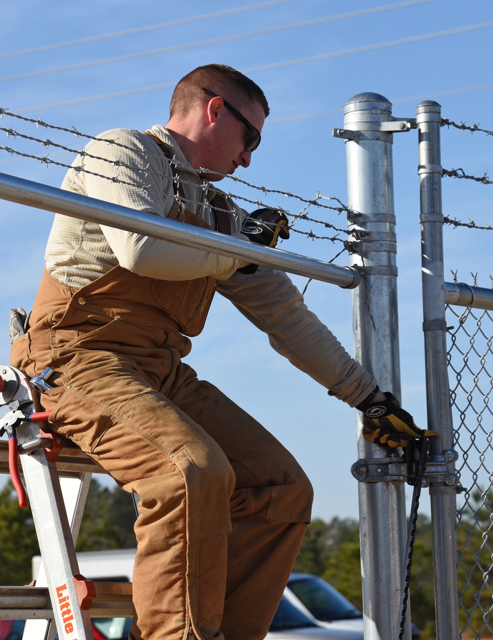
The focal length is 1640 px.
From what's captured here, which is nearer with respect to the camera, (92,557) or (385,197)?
(385,197)

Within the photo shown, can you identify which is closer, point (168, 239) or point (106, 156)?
point (168, 239)

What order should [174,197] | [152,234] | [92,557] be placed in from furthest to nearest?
[92,557] → [174,197] → [152,234]

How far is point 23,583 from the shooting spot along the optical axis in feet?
244

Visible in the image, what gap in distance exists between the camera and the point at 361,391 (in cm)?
573

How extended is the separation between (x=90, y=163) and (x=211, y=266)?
583mm

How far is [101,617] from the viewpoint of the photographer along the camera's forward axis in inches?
224

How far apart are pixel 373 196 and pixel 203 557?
5.69 ft

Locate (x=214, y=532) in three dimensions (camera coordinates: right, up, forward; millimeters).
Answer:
(-88, -576, 4443)

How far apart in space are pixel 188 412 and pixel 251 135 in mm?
1159

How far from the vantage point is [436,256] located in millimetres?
5635

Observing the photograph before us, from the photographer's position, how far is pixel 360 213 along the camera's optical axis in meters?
5.69

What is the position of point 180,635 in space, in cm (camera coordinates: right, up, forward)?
(-17, -82, 428)

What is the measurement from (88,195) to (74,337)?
1.54 ft

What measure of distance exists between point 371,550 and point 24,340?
1.35 meters

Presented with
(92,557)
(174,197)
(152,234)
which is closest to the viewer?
(152,234)

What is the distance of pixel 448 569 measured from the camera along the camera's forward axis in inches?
209

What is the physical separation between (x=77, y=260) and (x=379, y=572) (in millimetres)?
1418

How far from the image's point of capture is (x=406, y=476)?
5465 millimetres

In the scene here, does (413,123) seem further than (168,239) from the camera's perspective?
Yes

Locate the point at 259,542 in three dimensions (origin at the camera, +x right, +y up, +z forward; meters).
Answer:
(0.04, -0.73, 5.35)

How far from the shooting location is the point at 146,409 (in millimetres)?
4694

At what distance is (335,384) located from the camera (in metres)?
6.01
